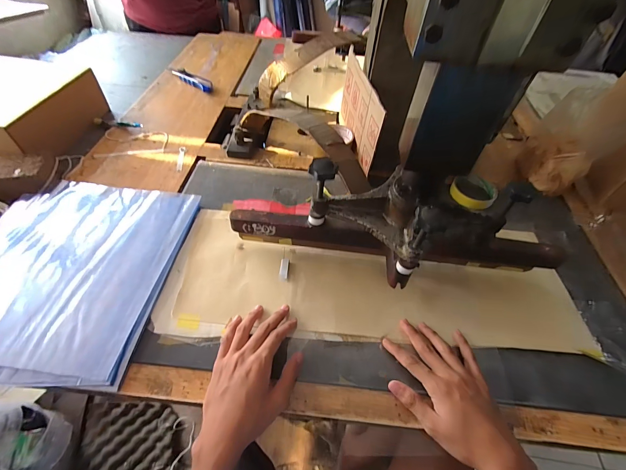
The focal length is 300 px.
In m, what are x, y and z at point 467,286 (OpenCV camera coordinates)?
(0.243, 0.080, 0.476)

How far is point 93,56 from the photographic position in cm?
93.5

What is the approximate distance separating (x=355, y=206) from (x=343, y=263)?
0.107 meters

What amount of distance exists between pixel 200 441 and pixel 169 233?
0.299 m

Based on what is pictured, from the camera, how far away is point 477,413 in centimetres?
32.4

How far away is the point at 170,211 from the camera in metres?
0.519

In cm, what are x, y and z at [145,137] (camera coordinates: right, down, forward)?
(-37.6, -21.9, 68.0)

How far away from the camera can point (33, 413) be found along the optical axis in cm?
92.1

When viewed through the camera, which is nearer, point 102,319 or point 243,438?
point 243,438

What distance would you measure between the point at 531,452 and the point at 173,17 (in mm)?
2215

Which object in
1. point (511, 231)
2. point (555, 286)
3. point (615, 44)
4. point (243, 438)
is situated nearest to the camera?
point (243, 438)

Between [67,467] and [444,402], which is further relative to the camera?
[67,467]

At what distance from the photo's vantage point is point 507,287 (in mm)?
479

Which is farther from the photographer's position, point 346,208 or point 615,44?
point 615,44

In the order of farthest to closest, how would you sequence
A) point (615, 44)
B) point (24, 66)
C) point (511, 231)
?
point (615, 44), point (24, 66), point (511, 231)

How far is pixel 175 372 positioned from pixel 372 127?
1.562 feet

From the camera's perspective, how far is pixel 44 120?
1.970ft

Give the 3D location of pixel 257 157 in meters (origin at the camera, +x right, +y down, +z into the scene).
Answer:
(-0.120, -0.166, 0.652)

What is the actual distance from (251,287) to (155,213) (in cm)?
22.0

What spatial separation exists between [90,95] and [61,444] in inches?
36.82

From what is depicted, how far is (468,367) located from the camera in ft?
1.252

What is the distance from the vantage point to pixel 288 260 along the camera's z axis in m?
0.470

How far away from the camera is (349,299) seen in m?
0.442
